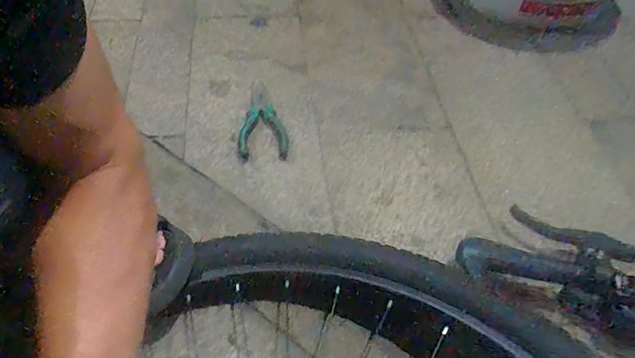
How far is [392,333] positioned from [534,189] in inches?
11.89

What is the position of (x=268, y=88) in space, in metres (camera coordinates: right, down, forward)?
(-0.078, -0.143, 0.720)

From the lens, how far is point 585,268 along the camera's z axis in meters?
0.548

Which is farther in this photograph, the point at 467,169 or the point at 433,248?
the point at 467,169

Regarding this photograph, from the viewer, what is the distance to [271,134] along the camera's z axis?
66.5cm

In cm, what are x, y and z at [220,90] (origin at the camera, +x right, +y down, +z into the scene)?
(-15.5, -14.1, 71.3)

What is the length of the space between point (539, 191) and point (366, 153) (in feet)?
0.744

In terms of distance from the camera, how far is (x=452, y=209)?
0.633 meters

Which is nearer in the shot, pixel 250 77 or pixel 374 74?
pixel 250 77

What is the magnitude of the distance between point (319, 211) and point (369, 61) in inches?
13.50

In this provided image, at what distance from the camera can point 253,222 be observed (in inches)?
23.08

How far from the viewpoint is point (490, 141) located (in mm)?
726

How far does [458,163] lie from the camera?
0.677 meters

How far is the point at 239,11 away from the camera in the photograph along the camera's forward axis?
843 millimetres

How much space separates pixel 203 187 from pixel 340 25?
1.464ft

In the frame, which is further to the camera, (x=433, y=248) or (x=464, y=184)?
(x=464, y=184)

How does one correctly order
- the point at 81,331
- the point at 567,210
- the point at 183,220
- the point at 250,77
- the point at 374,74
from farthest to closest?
the point at 374,74
the point at 250,77
the point at 567,210
the point at 183,220
the point at 81,331

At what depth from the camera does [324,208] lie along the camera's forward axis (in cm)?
60.3

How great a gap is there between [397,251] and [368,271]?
0.039 metres

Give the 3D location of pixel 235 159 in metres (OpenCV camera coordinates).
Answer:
(-0.116, -0.027, 0.634)

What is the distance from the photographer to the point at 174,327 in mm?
481

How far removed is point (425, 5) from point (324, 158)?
40.8cm

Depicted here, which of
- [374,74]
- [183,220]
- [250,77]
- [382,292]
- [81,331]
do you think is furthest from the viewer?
[374,74]
